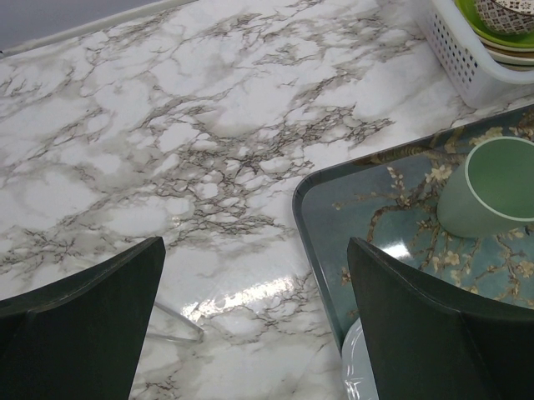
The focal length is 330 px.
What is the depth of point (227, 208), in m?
0.408
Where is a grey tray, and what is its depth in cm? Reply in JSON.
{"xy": [377, 197], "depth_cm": 38.8}
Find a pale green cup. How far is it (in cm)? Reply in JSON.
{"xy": [499, 177], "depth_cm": 31.8}
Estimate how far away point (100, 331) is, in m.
0.095
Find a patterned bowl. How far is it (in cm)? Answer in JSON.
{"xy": [509, 17], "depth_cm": 32.7}
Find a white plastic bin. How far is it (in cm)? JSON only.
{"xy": [482, 82], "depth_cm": 35.9}
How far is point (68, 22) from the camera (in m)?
0.554
